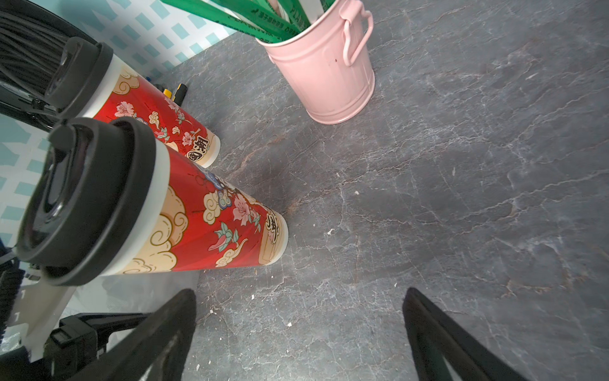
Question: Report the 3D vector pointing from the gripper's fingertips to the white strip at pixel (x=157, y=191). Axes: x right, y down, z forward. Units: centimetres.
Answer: (-7.4, -4.8, 1.5)

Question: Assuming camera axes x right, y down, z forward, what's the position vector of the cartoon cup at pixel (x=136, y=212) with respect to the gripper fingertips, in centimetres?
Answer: (-7.7, -3.9, 0.5)

